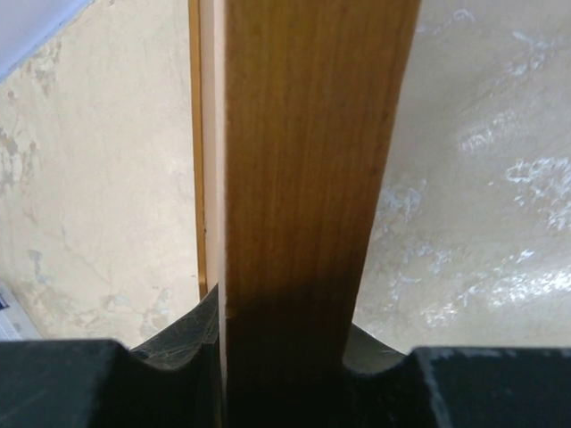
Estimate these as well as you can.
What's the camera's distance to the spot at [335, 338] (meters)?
0.074 m.
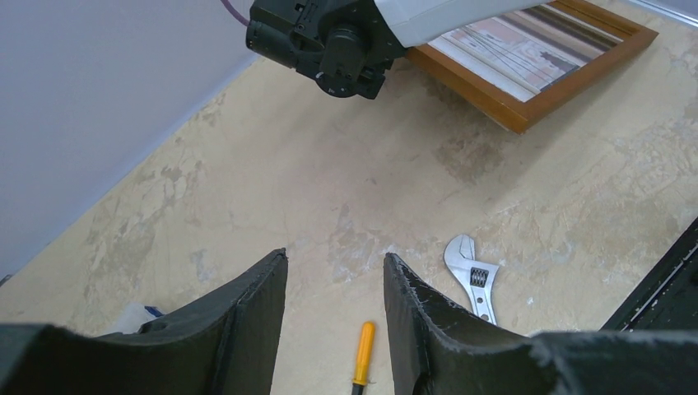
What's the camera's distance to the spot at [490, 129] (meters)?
0.517 m.
